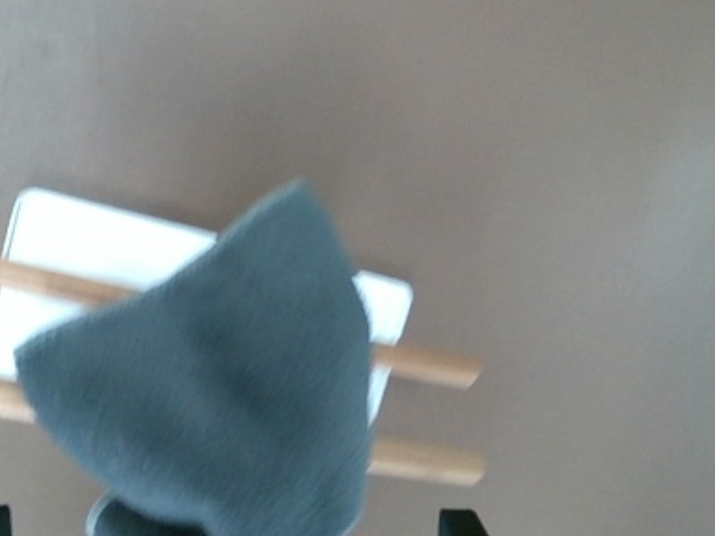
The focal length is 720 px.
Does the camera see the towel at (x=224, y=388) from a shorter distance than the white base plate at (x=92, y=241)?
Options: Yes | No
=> Yes
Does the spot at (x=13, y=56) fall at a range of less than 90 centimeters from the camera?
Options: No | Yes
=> Yes
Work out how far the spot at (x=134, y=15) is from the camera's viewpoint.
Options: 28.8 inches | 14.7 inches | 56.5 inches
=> 14.7 inches
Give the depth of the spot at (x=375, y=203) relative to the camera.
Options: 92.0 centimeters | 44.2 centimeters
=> 44.2 centimeters
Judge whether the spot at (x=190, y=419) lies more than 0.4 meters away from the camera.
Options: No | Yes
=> No
